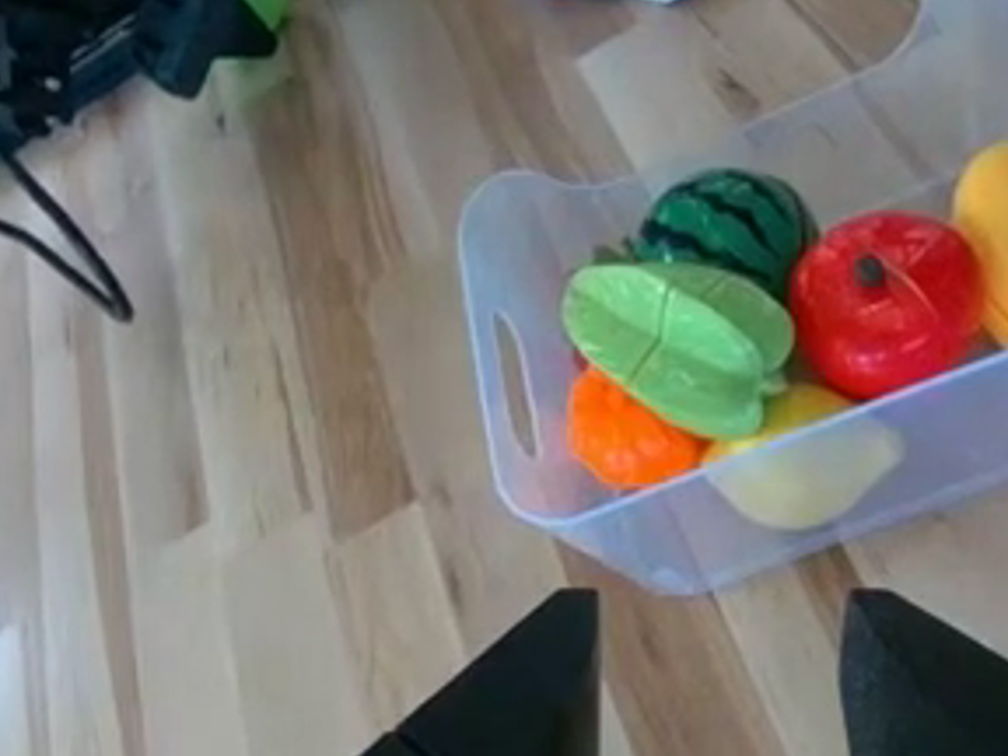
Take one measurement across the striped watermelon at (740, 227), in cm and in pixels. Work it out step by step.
Physical span ≈ 4.9 cm
Endpoints: (655, 201), (802, 247)
Span in pixels = √((802 − 655)² + (247 − 201)²) = 154 px
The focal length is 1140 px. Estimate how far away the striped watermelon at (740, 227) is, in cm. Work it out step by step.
Distance from the camera = focal length × physical span ÷ span in pixels = 1140 × 4.9 ÷ 154 = 36.3 cm
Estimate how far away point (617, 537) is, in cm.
31.3
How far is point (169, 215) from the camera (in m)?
0.568
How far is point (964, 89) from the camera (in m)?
0.407
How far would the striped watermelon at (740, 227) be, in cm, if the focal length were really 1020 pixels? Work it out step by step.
Distance from the camera = focal length × physical span ÷ span in pixels = 1020 × 4.9 ÷ 154 = 32.5 cm
